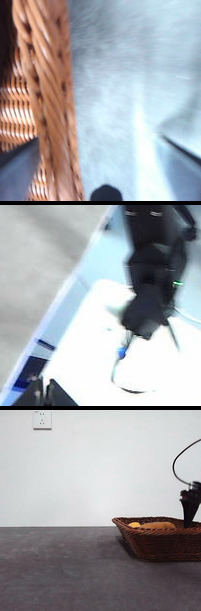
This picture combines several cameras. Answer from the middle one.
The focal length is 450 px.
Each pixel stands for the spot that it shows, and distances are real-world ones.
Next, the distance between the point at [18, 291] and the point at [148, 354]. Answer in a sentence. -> They're about 0.208 m apart.
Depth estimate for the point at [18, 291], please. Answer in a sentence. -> Its depth is about 0.620 m.
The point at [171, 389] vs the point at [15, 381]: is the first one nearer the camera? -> no
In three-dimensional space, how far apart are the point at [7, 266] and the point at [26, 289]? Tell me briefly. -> Just about 0.044 m.
